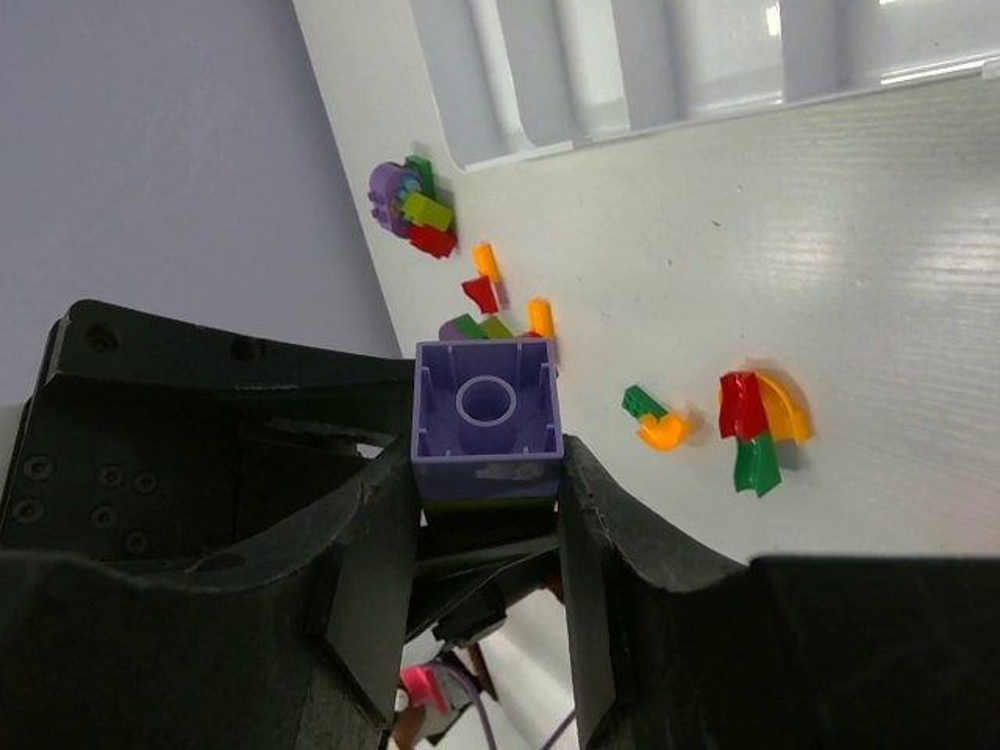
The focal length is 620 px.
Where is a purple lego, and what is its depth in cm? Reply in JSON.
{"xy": [488, 430], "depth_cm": 13.3}
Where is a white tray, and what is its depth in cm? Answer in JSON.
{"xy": [533, 77], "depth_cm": 33.8}
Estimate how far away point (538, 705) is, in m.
0.93
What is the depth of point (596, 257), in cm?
39.7
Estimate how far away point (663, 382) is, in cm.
39.1
